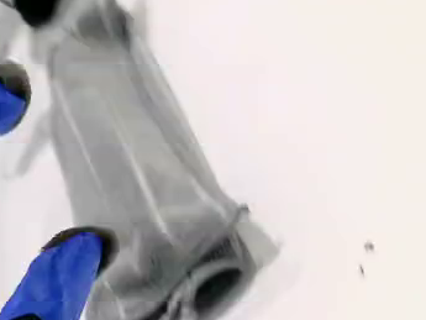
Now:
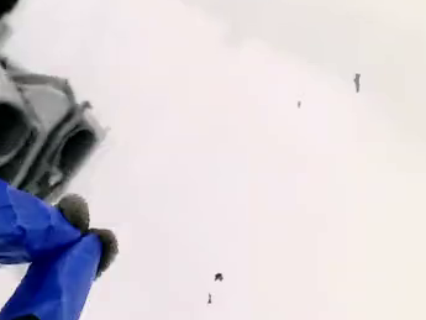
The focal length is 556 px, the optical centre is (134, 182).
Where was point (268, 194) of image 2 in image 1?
[416, 152]
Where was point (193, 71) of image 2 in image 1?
[299, 22]
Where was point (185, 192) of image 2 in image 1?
[312, 155]
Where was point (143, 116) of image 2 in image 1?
[247, 77]
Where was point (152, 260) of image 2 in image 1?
[285, 229]
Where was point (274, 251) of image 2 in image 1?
out of view
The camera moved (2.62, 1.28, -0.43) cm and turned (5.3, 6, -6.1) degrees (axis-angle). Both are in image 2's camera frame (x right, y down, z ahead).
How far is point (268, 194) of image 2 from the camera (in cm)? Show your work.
In image 1: (416, 152)
Lens distortion: small
Without the rotation = (416, 152) rotated by (-5.3, -6, 6.1) degrees = (346, 229)
Disparity in x = 346 - 268 = 78 px
Pixels from centre = 346 - 134 = 212 px
Depth = (focal length * move right - pixels from centre * move ahead) / disparity = (556 * 2.62 - 212 * (-0.43)) / 78 = (1456.72 - (-91.16)) / 78 = 1547.88 / 78 = 19.8 cm
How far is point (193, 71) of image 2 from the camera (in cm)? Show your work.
In image 1: (299, 22)
Lens distortion: small
Without the rotation = (299, 22) rotated by (-5.3, -6, 6.1) degrees = (247, 94)
Disparity in x = 247 - 193 = 54 px
Pixels from centre = 247 - 134 = 113 px
Depth = (focal length * move right - pixels from centre * move ahead) / disparity = (556 * 2.62 - 113 * (-0.43)) / 54 = (1456.72 - (-48.59)) / 54 = 1505.31 / 54 = 27.9 cm
